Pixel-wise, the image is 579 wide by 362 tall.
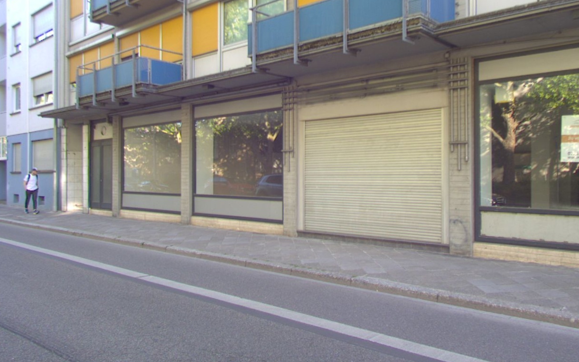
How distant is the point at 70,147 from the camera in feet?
61.9

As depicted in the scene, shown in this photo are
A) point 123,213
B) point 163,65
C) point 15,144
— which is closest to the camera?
point 163,65

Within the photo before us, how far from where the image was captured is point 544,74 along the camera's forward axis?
24.3ft

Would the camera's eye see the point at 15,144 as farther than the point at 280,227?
Yes

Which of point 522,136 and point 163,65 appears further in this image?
point 522,136

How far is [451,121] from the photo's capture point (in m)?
8.31

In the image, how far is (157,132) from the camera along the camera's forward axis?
16.9m

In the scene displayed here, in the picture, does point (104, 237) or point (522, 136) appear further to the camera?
point (522, 136)

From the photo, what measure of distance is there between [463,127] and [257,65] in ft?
13.6

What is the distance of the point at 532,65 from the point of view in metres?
7.52

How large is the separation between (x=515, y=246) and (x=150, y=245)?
289 inches

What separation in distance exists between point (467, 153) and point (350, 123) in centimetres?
258

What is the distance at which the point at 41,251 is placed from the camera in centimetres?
1012

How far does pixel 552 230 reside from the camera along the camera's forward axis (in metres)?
7.40

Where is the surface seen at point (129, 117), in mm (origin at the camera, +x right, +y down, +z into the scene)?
(-5378, -2070, 15876)

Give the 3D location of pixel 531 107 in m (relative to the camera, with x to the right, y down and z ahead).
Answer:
(6.30, -1.85, 12.25)

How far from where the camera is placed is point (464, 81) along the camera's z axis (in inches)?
321

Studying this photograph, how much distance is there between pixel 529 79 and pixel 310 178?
15.7ft

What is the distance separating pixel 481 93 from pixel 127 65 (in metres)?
9.26

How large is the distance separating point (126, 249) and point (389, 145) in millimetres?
6095

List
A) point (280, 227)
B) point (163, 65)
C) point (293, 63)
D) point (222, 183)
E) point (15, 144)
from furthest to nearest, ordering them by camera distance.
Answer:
point (15, 144)
point (222, 183)
point (163, 65)
point (280, 227)
point (293, 63)

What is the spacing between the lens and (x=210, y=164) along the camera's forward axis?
13.9 meters

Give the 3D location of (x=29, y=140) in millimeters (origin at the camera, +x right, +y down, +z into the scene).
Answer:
(-11755, -1807, 21380)
